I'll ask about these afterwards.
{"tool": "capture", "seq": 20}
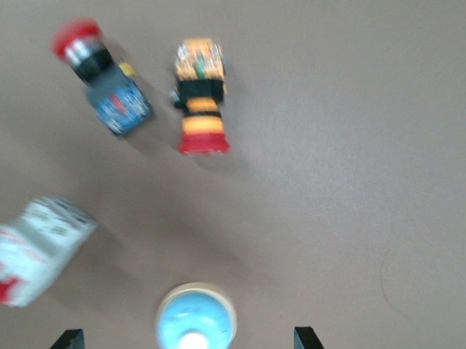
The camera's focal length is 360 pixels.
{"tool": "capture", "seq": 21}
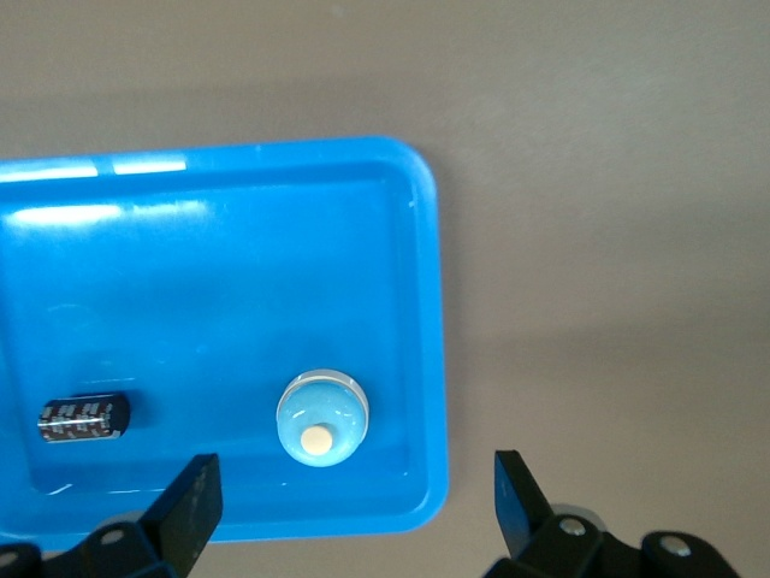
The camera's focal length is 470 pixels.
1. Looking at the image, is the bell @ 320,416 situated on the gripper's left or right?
left
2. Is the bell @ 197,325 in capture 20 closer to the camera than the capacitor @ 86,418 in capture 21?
Yes.
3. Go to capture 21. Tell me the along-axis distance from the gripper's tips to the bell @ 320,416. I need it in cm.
13.3
